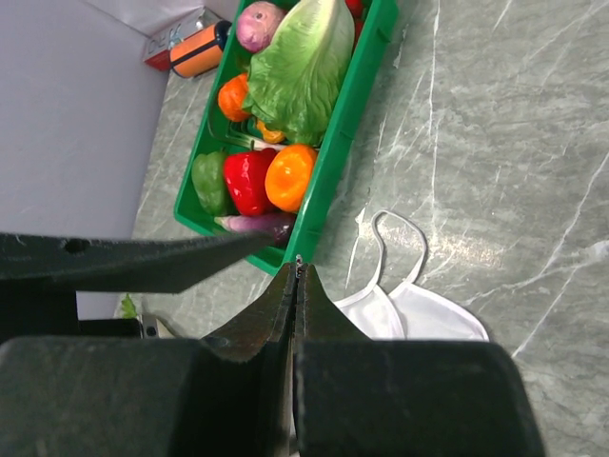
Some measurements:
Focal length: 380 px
**Need to know if the point at x=370, y=44 is further from the camera than the red pepper at pixel x=249, y=181. True or false?**
False.

**Work out how much farther the green bin at pixel x=351, y=129 lies from the camera than the point at x=573, y=342 does. Use cm. Tell me briefly.**
Close to 13.8 centimetres.

**What is the true 3D distance from the green bin at pixel x=351, y=129 to the point at x=573, y=342 (cm)? Tell me briefly.**
Close to 31.1 centimetres.

**Distance between the point at x=370, y=44 and the red pepper at pixel x=249, y=181 please
Use cm. Answer in a sentence.**
They're about 21.6 centimetres apart.

**Distance from camera: which is greater, the point at x=77, y=101 or the point at x=312, y=131? Tell me briefly.**
The point at x=77, y=101, I'd say.

**Estimate how far the point at x=480, y=43 lies from the point at x=312, y=131 in the physical scene. Use cm. Tell me briefly.**
Straight line: 20.2 centimetres.

**Distance of the point at x=480, y=43 from the lens (cm)? Tell me briefly.**
39.6 centimetres, roughly.

